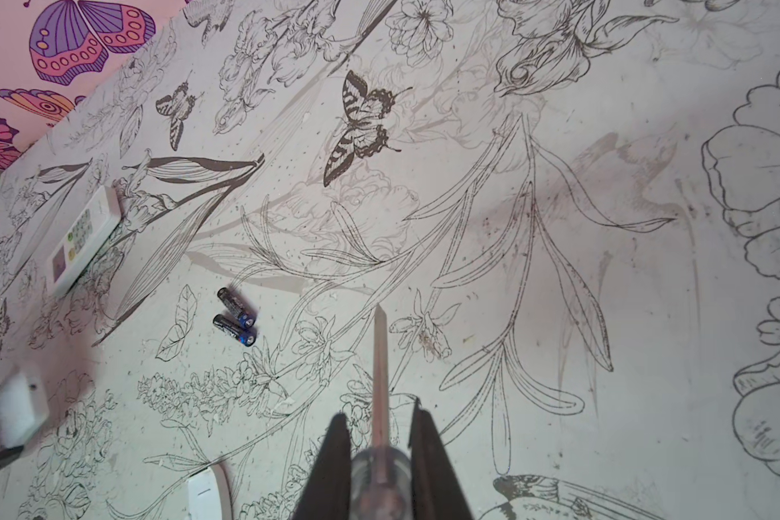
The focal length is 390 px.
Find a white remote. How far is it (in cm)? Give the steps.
Position in the image: (93, 226)
Edge pixels: (47, 287), (116, 195)
Span in pixels = √((116 - 47)² + (287 - 195)²) = 115 px
Physical span ≈ 13.6 cm
Distance from the camera = focal length × physical span / span in pixels = 390 × 13.6 / 115 = 46.1 cm
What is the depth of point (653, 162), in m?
0.189
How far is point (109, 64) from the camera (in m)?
0.596
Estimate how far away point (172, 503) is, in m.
0.291
